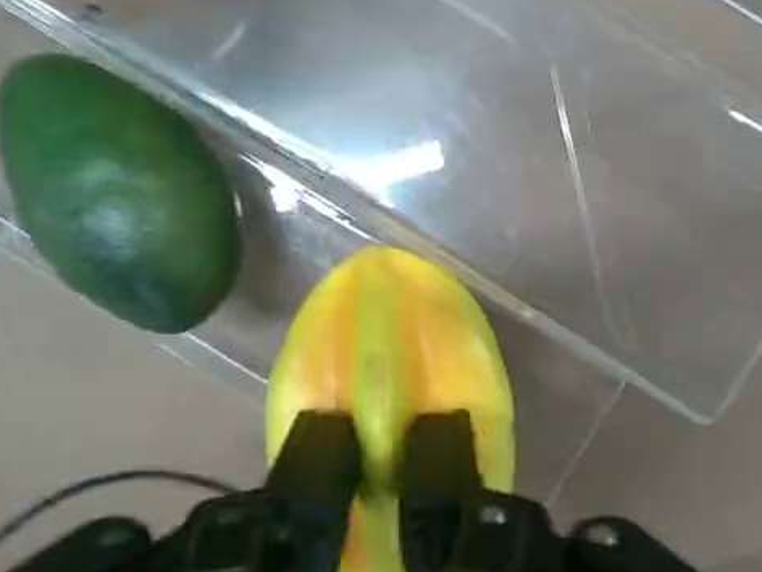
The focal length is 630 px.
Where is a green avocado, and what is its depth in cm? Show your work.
Pixel: (120, 193)
Endpoints: (58, 274), (167, 106)
Size in pixels = sqrt((167 - 58)^2 + (274 - 106)^2) = 200 px
Actual size ≈ 5.7 cm
Depth = focal length * actual size / size in pixels = 630 * 5.7 / 200 = 18.0 cm
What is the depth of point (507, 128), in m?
0.251
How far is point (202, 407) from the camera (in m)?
0.254
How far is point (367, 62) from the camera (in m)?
0.250
